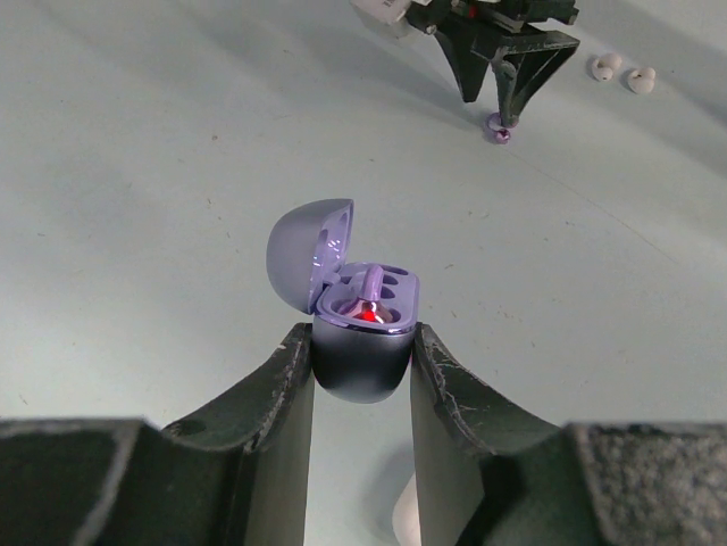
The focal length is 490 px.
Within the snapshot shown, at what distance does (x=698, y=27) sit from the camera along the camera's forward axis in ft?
1.574

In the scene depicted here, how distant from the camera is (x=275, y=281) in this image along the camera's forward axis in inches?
5.21

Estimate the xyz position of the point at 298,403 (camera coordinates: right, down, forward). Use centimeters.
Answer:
(-1.1, 2.3, 8.6)

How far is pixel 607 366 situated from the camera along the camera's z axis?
0.359 m

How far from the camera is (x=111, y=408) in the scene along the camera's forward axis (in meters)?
0.321

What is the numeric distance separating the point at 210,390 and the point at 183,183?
0.523 ft

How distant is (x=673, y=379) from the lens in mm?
360

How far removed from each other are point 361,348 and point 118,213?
12.30 inches

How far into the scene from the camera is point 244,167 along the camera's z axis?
0.387 metres

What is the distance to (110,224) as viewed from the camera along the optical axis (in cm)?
36.2

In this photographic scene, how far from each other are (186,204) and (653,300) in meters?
0.371

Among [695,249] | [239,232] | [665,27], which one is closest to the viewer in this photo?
[239,232]

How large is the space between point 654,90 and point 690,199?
11.4 centimetres

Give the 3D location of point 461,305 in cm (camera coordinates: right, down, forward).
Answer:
(7.4, 2.4, 36.5)

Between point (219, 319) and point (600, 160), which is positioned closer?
point (219, 319)

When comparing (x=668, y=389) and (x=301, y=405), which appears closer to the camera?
(x=301, y=405)

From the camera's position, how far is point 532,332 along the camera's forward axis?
363 mm

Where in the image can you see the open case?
(341, 253)
